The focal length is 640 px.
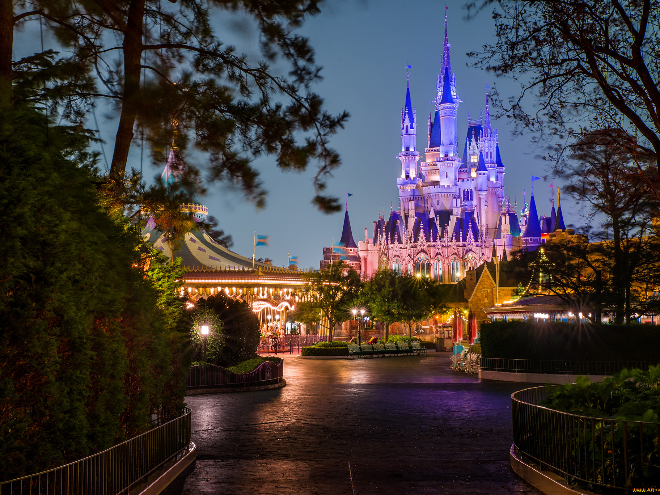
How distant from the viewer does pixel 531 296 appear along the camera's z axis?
30060mm

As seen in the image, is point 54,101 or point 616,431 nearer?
point 616,431

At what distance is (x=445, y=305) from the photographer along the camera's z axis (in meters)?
57.9

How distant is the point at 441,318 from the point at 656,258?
4843 cm

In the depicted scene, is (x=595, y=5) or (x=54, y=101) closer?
(x=54, y=101)

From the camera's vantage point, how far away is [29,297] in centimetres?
452

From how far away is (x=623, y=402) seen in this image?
7.12m

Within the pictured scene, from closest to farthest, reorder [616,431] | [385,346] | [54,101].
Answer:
[616,431] → [54,101] → [385,346]

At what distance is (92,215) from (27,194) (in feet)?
4.28

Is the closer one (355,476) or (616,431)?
(616,431)

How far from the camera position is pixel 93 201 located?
5.99 metres

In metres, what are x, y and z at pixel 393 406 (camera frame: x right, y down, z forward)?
(1.41, 3.51, 14.27)

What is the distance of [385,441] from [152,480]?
4.02 m

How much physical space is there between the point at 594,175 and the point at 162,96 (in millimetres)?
8155

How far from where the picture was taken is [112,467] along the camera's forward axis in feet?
18.9

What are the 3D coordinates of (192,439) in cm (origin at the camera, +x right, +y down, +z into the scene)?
(-221, 309, 1035)

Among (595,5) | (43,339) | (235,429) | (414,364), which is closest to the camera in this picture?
(43,339)

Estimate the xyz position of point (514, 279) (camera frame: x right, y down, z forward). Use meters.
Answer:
(12.37, 2.12, 43.22)

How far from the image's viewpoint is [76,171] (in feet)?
17.9

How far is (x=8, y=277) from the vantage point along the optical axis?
170 inches

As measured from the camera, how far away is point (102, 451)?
529cm

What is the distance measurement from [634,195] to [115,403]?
8.90 m

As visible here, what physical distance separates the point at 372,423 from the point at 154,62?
283 inches
